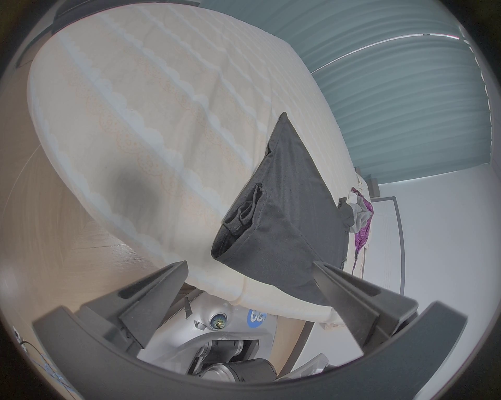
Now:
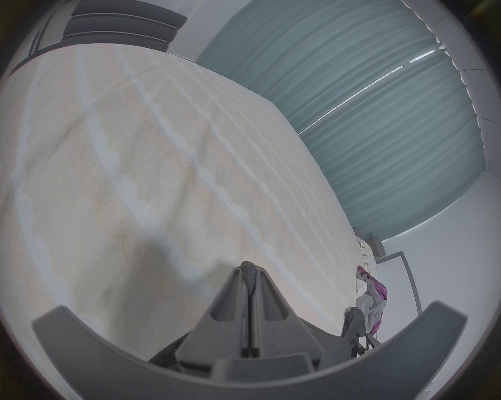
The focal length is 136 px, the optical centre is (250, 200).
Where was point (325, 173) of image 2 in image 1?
[334, 112]
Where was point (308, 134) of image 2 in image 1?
[321, 74]
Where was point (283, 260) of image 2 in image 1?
[304, 136]
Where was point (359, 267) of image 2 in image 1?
[353, 188]
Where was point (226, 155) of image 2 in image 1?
[277, 83]
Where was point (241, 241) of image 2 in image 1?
[289, 118]
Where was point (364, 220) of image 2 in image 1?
[365, 161]
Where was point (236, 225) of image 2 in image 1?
[287, 112]
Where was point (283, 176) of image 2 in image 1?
[302, 101]
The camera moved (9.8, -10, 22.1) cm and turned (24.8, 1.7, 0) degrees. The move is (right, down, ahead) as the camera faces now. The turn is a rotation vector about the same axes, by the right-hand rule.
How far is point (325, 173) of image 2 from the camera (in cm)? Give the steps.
Match in image 1: (334, 112)
Lens distortion: too large to triangulate
Estimated depth ≈ 132.4 cm
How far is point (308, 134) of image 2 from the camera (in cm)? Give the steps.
Match in image 1: (321, 74)
Lens distortion: too large to triangulate
Estimated depth ≈ 122.8 cm
